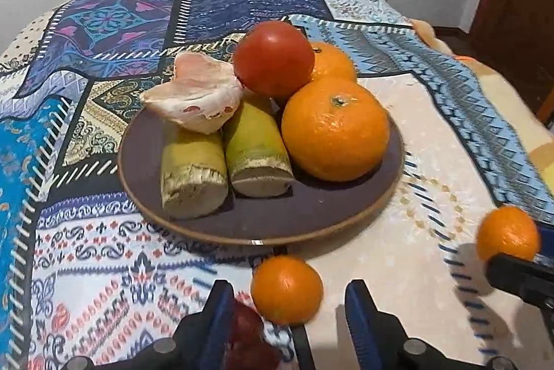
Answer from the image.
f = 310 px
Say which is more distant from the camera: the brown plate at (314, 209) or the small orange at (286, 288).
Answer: the brown plate
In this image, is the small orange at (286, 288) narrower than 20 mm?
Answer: no
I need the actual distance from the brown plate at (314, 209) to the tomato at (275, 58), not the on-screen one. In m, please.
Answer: 0.087 m
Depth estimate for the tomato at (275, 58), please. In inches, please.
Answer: 6.1 in
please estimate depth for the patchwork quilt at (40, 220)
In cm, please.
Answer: 15.8 cm
